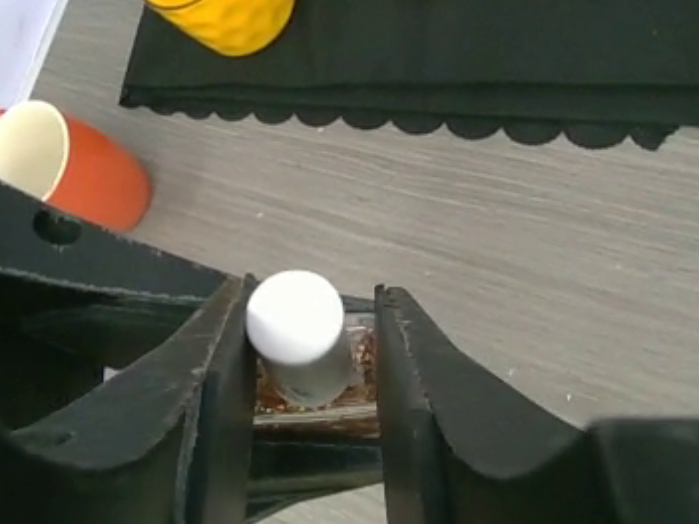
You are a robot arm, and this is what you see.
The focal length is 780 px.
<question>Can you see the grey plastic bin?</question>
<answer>No.</answer>
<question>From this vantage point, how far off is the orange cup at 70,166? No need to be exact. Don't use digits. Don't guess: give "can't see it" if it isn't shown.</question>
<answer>Four hundred ninety-three millimetres.</answer>
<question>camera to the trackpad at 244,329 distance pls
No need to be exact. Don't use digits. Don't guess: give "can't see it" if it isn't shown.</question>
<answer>can't see it</answer>
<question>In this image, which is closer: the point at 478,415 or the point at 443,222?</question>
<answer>The point at 478,415.</answer>
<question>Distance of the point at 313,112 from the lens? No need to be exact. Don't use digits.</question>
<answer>Five hundred forty millimetres.</answer>
